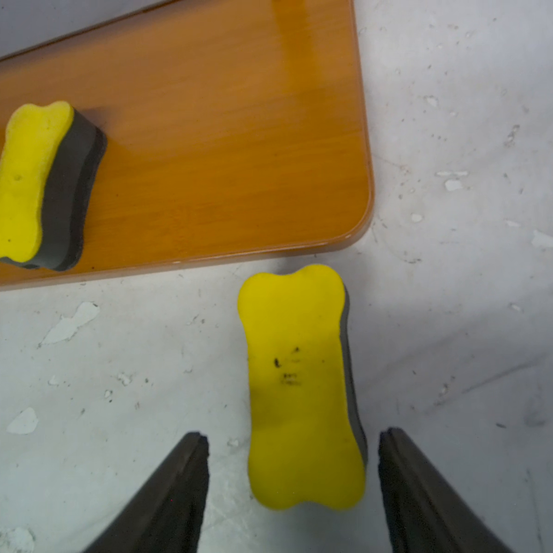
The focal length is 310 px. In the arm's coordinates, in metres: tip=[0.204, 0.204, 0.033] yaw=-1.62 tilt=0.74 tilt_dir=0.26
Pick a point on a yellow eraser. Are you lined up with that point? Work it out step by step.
Yellow eraser: at (298, 383)
Where the gripper would land if lowered vertically: (294, 445)
Offset right in the image ≈ 0.001 m
Offset up in the image ≈ 0.017 m
Image right, in the arm's axes = (cos(yaw), sin(yaw)) = (cos(-1.62), sin(-1.62)) = (-0.049, -0.999)
Image up, in the arm's axes = (-sin(yaw), cos(yaw)) = (0.999, -0.049)
Move = offset right × image right + offset up × image up = 0.001 × (-0.049, -0.999) + 0.017 × (0.999, -0.049) = (0.017, -0.002) m
New position = tip + move = (0.204, 0.204) + (0.017, -0.002) = (0.221, 0.202) m
Length of the move = √(0.017² + (-0.002)²) = 0.017 m
Lined up (within 0.02 m)? 0.017 < 0.02, so yes
